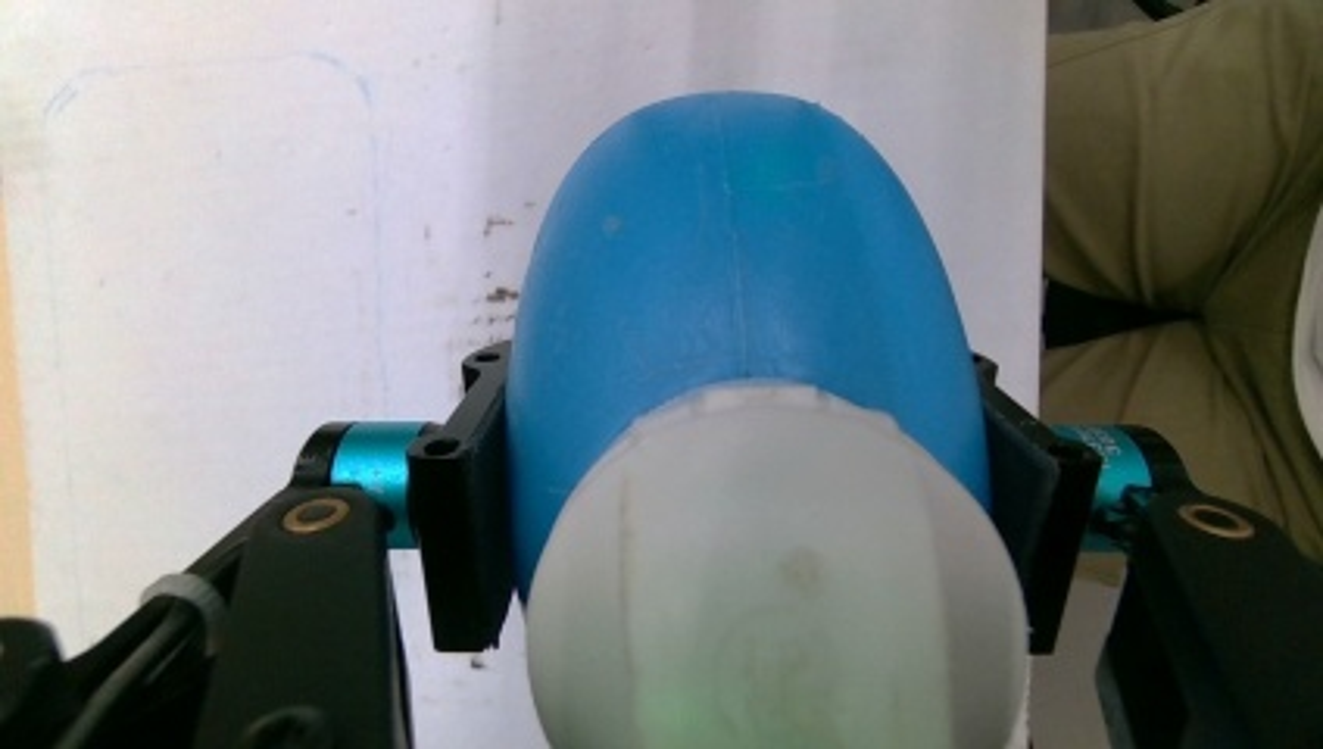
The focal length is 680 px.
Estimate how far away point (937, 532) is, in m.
0.060
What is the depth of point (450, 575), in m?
0.084
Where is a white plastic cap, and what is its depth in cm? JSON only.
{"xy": [778, 603], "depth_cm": 5.5}
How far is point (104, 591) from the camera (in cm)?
35.7
